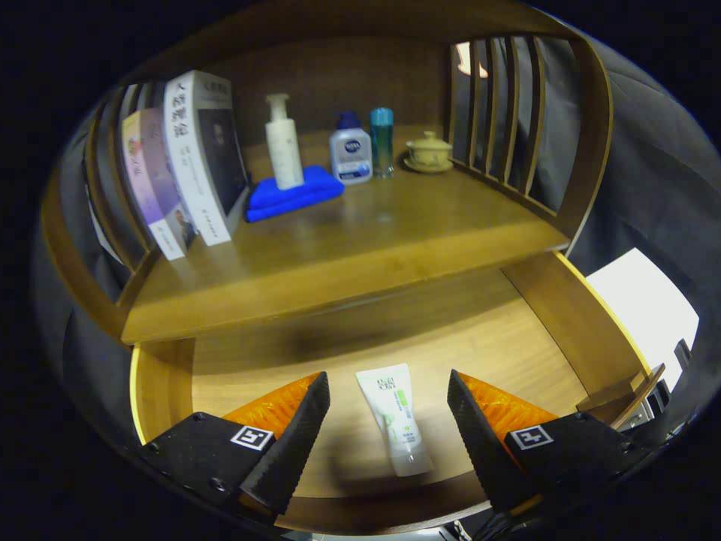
1. How do pixel [308, 254] and pixel [378, 205] compare, which is closer to the camera?
(A) pixel [378, 205] (B) pixel [308, 254]
(B) pixel [308, 254]
2. What's the distance to pixel [444, 176] from the camera position?
(A) 70.1 centimetres (B) 37.5 centimetres
(B) 37.5 centimetres
3. How far into the scene is pixel [371, 185], counting from the camera?
(A) 35.6 centimetres (B) 25.4 centimetres (C) 18.1 centimetres (D) 49.9 centimetres
(A) 35.6 centimetres
4. Which has the lower depth value, pixel [453, 110] or pixel [508, 168]?
(A) pixel [453, 110] (B) pixel [508, 168]
(B) pixel [508, 168]
5. What's the camera depth reading for pixel [434, 147]?
(A) 34.3 centimetres (B) 50.9 centimetres
(A) 34.3 centimetres
